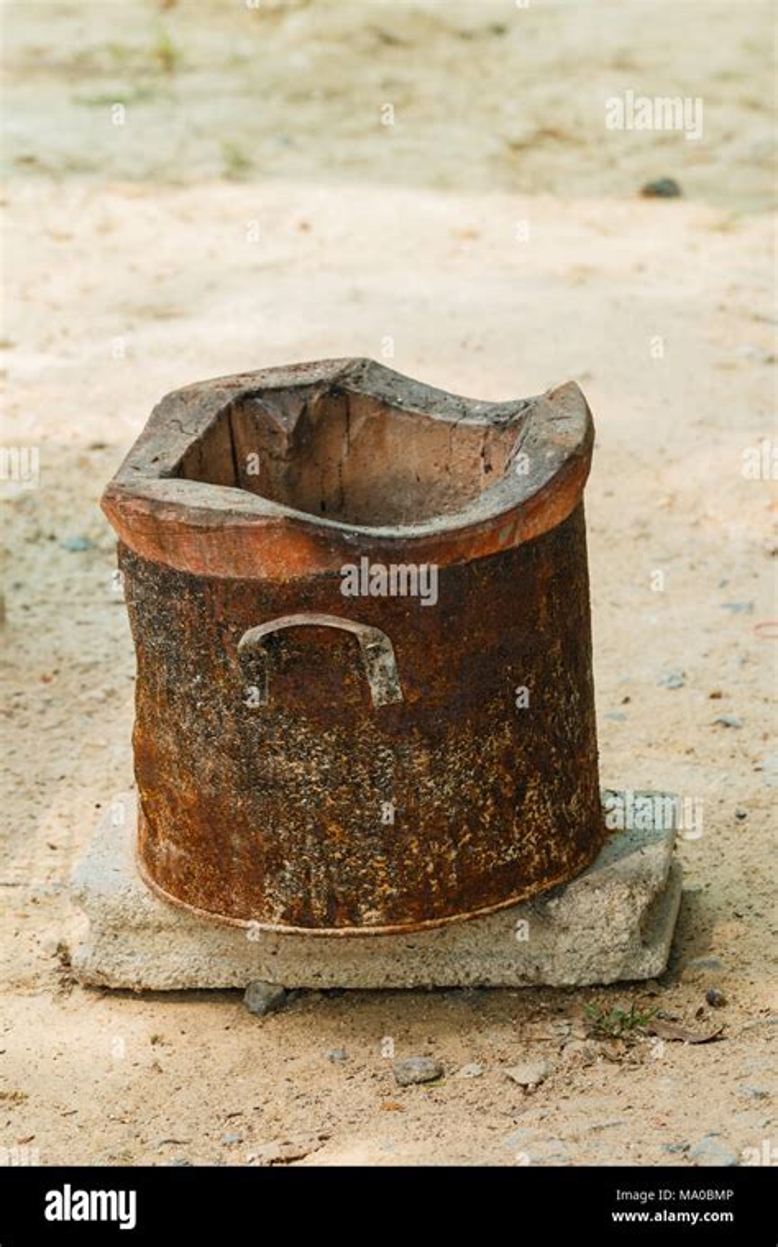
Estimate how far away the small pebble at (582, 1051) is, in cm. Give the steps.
Edge pixels: (561, 1054), (598, 1054)
Real size ≈ 6.3 cm
Size in pixels = 598 - 561 = 37 px
Focal length ≈ 1960 px
Distance from the camera = focal length × real size / size in pixels = 1960 × 6.3 / 37 = 333.7 cm
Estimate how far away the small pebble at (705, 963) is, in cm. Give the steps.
Edge pixels: (688, 965), (723, 965)
Real size ≈ 6.5 cm
Size in pixels = 723 - 688 = 35 px
Distance from the camera = focal length × real size / size in pixels = 1960 × 6.5 / 35 = 364.0 cm
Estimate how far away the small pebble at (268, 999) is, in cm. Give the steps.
Edge pixels: (242, 997), (287, 997)
Real size ≈ 8.0 cm
Size in pixels = 287 - 242 = 45 px
Distance from the camera = focal length × real size / size in pixels = 1960 × 8.0 / 45 = 348.4 cm
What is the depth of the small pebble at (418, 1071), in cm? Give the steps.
Edge pixels: (394, 1074), (443, 1067)
Real size ≈ 8.4 cm
Size in pixels = √((443 - 394)² + (1074 - 1067)²) = 49 px
Distance from the camera = focal length × real size / size in pixels = 1960 × 8.4 / 49 = 336.0 cm
